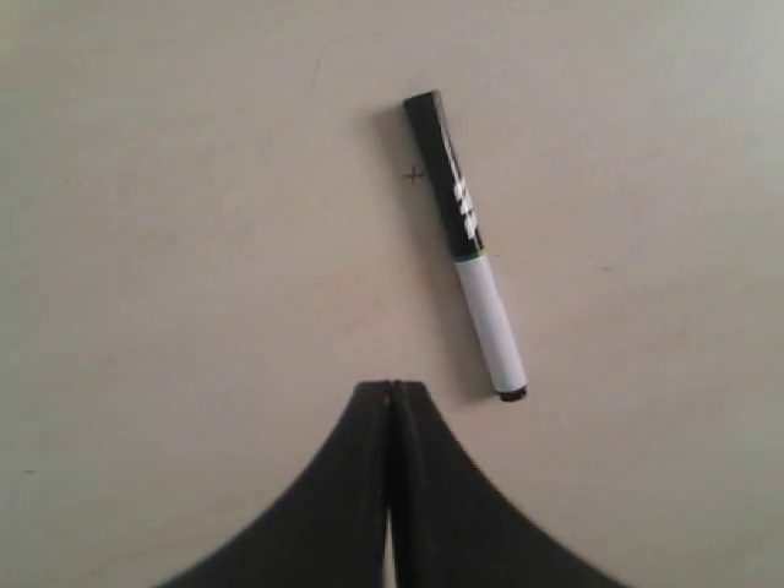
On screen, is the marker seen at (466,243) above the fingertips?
yes
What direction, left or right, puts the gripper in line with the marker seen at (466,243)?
right
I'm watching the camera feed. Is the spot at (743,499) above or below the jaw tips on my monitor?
below
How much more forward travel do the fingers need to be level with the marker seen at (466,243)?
approximately 163 mm
